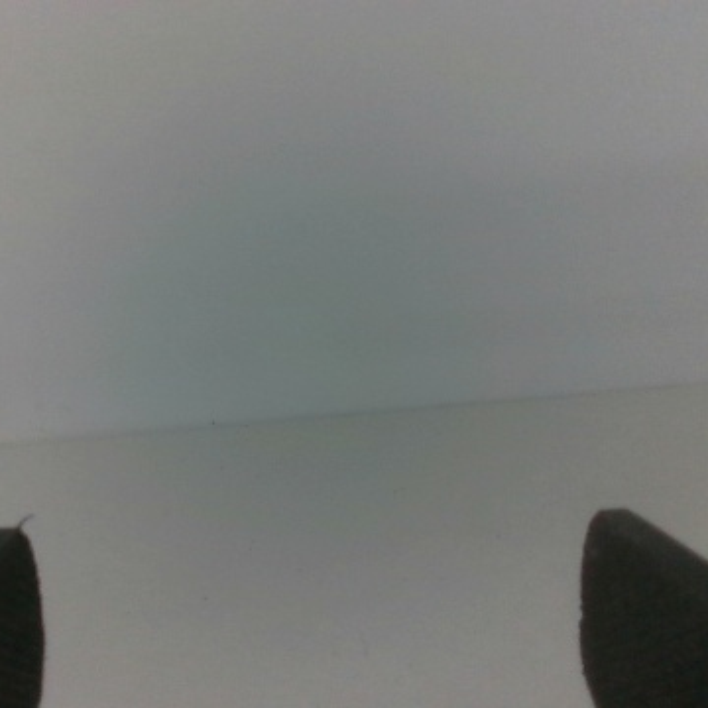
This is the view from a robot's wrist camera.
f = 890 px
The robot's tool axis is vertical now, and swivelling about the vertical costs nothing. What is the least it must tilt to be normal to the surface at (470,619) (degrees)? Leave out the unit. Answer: 0
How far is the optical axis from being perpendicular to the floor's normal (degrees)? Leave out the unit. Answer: 22
